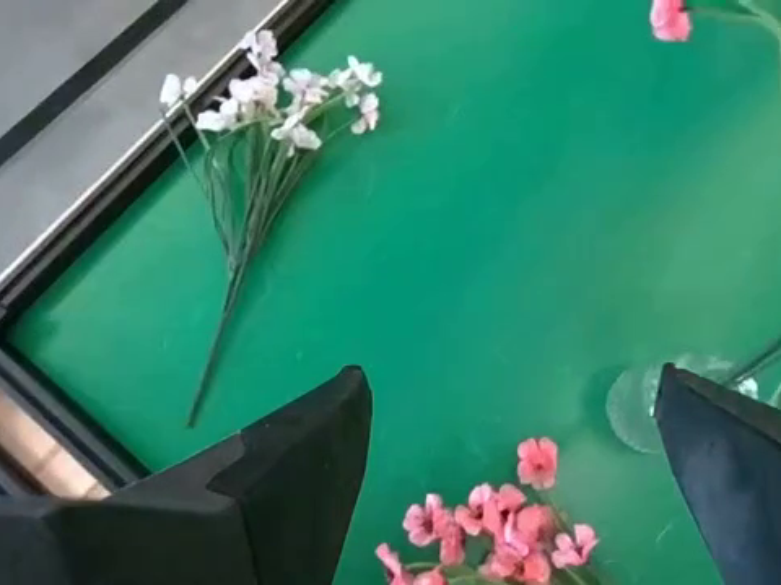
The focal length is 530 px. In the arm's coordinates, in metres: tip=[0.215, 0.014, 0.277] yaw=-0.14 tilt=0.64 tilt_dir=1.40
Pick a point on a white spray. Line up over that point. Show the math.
White spray: pixel (253, 90)
Where the gripper would land: (478, 436)
Error right in the picture ≈ -0.177 m
Error up in the picture ≈ 0.265 m
Picture right, in the arm's axes = (cos(yaw), sin(yaw)) = (cos(-0.14), sin(-0.14)) = (0.990, -0.140)
Picture up, in the arm's axes = (-sin(yaw), cos(yaw)) = (0.140, 0.990)
Move = error right × picture right + error up × picture up = -0.177 × (0.990, -0.140) + 0.265 × (0.140, 0.990) = (-0.138, 0.287) m
Goal = tip + move = (0.215, 0.014) + (-0.138, 0.287) = (0.077, 0.301) m
Length of the move = √((-0.138)² + 0.287²) = 0.318 m
Lined up before moving (within 0.02 m)? 0.318 ≥ 0.02, so no
